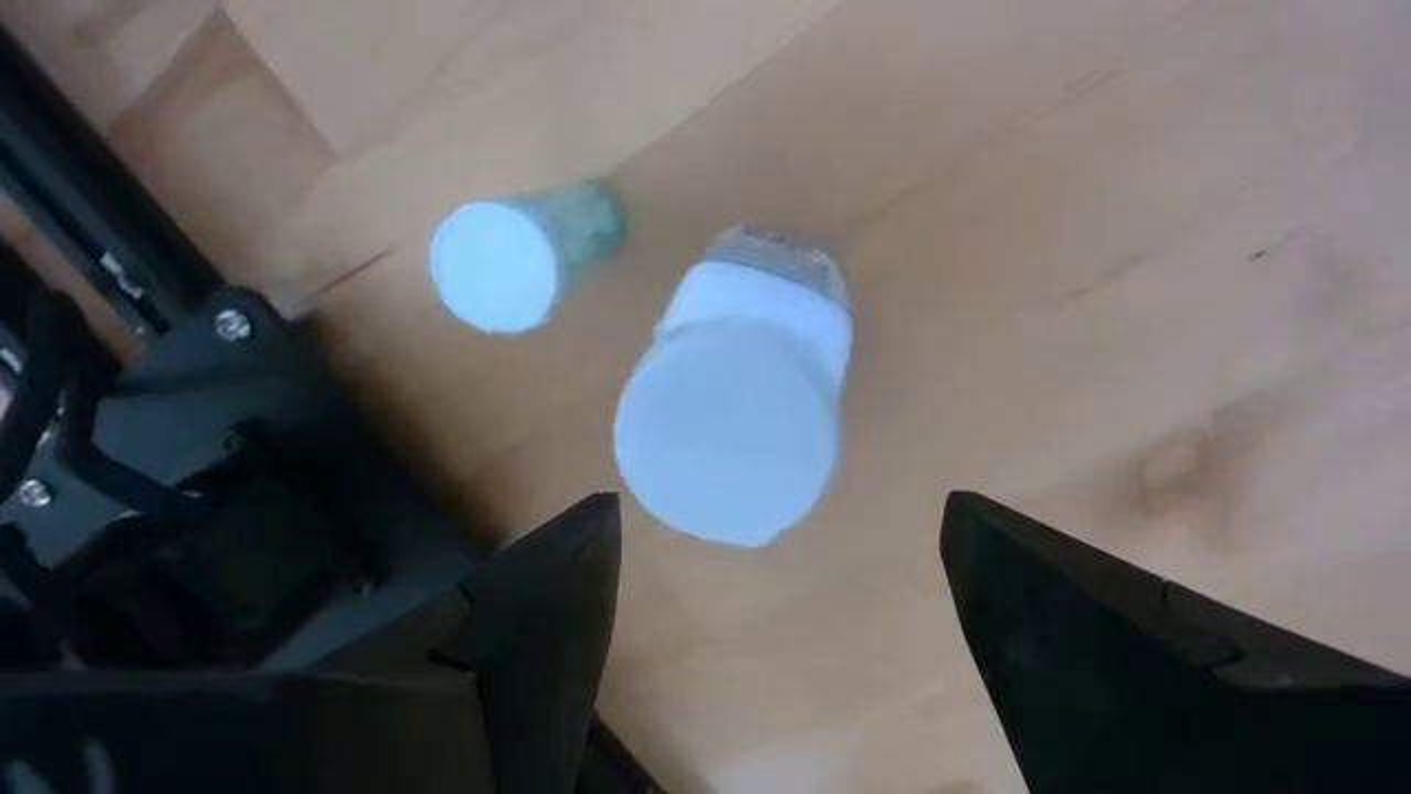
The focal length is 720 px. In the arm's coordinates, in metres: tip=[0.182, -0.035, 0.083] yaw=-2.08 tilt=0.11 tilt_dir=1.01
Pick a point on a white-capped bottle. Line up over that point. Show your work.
White-capped bottle: pixel (728, 420)
Where the gripper would land: (780, 479)
Offset right in the image ~ -0.009 m
Offset up in the image ~ 0.011 m
Image right, in the arm's axes = (cos(yaw), sin(yaw)) = (cos(-2.08), sin(-2.08)) = (-0.487, -0.873)
Image up, in the arm's axes = (-sin(yaw), cos(yaw)) = (0.873, -0.487)
Move = offset right * image right + offset up * image up = -0.009 * (-0.487, -0.873) + 0.011 * (0.873, -0.487) = (0.014, 0.002) m
New position = tip + move = (0.182, -0.035) + (0.014, 0.002) = (0.196, -0.033) m
Length of the move = sqrt(0.014**2 + 0.002**2) = 0.014 m
Already lined up (within 0.02 m)? 0.014 < 0.02, so yes
